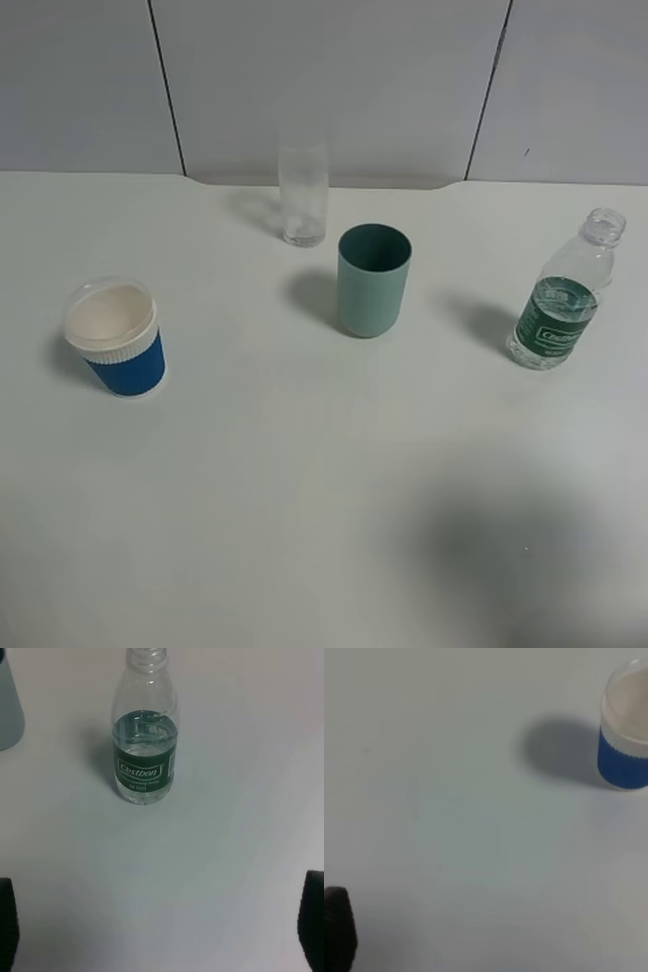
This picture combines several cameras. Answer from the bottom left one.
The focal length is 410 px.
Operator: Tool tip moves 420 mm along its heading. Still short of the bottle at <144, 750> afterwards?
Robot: no
